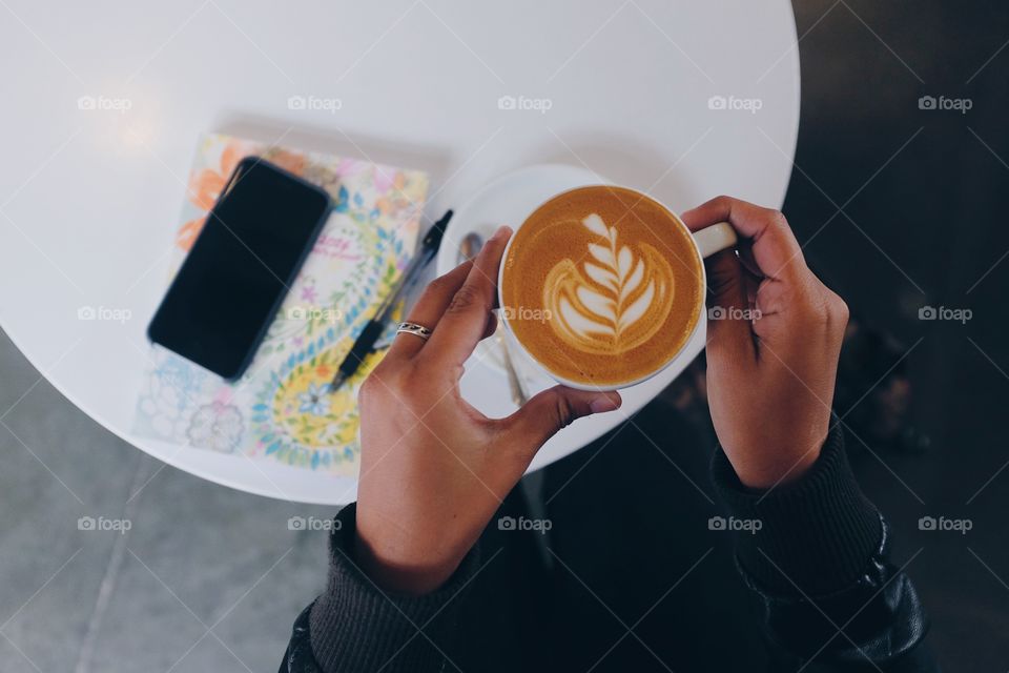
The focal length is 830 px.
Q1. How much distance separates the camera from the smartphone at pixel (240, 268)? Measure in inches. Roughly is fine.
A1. Approx. 20 in.

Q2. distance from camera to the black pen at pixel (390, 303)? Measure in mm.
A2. Approx. 509 mm.

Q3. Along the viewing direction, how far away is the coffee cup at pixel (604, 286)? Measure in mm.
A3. Approx. 447 mm.

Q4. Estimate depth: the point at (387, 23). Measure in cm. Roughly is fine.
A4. Approx. 51 cm.

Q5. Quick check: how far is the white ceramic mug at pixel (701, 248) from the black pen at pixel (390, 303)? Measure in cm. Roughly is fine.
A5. Approx. 19 cm.

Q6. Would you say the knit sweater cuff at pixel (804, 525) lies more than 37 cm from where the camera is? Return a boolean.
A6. True

